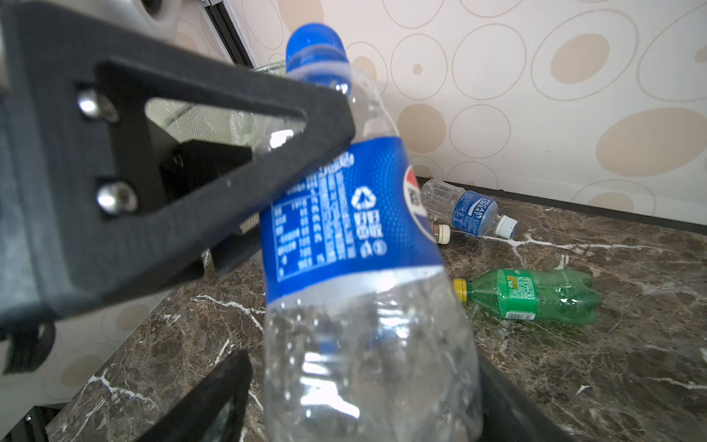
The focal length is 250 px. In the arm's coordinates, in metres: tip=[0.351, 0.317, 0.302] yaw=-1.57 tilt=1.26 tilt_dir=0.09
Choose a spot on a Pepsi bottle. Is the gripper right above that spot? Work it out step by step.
Pepsi bottle: pixel (344, 214)
Going straight down, the gripper lands at: (416, 439)
Gap right in the picture ≈ 0.011 m (measured in the arm's xy plane; from this camera angle, the point appears left of the landing spot)
Gap up in the picture ≈ 0.024 m
Picture right, in the arm's axes = (cos(yaw), sin(yaw)) = (cos(-1.57), sin(-1.57)) = (0.001, -1.000)
Picture up, in the arm's axes = (-sin(yaw), cos(yaw)) = (1.000, 0.001)
Move = gap right * picture right + gap up * picture up = 0.011 * (0.001, -1.000) + 0.024 * (1.000, 0.001) = (0.024, -0.011) m
Target = tip + move = (0.351, 0.317) + (0.024, -0.011) = (0.375, 0.306) m
Length of the move = sqrt(0.024^2 + (-0.011)^2) = 0.026 m
Lined up (within 0.02 m)? 0.026 >= 0.02, so no
